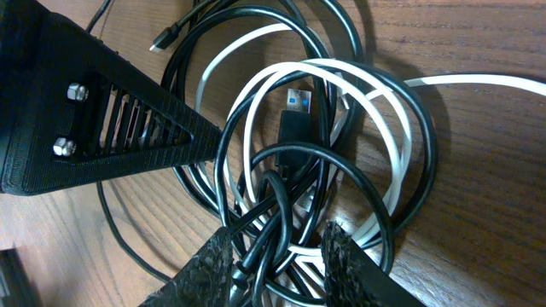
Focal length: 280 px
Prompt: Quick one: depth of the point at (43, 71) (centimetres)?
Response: 9.0 cm.

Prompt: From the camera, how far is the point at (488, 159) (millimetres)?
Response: 96 mm.

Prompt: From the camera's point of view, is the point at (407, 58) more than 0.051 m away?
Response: Yes.

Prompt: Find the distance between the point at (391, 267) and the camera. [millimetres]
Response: 101 mm.

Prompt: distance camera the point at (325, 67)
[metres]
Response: 0.115 m.

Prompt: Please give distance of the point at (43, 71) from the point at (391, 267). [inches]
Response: 5.4 in.

